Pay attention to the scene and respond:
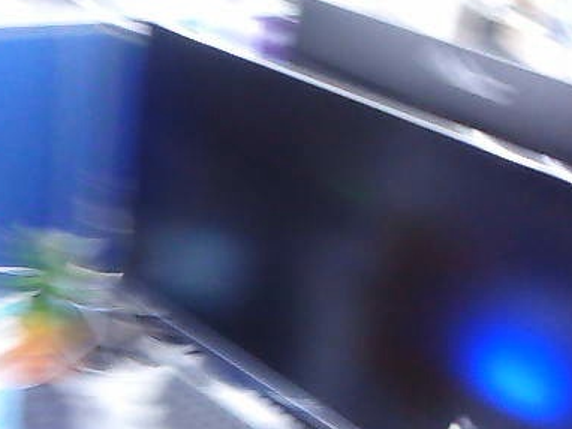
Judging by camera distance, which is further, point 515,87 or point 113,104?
point 113,104

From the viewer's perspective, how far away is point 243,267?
75.2 centimetres

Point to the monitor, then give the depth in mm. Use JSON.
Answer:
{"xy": [424, 273], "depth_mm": 634}

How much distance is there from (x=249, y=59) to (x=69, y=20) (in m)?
0.390

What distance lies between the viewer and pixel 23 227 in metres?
1.002

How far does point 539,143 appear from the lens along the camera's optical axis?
0.818 meters

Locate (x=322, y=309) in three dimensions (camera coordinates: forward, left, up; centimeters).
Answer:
(71.0, -3.7, -9.7)

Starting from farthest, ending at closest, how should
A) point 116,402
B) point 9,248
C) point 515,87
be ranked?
point 9,248
point 116,402
point 515,87

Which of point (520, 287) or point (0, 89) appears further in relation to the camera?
point (0, 89)

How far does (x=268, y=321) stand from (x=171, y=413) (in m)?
0.240

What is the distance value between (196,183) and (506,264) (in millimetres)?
336

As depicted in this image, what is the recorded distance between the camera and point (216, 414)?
35.78 inches

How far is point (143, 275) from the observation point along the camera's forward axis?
2.783 ft

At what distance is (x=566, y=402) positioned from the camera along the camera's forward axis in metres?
0.601

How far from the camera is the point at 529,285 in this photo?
0.585 meters

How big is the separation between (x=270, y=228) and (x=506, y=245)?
0.786ft

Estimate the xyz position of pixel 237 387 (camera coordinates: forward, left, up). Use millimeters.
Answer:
(951, 67, -236)

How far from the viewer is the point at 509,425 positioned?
2.089 feet
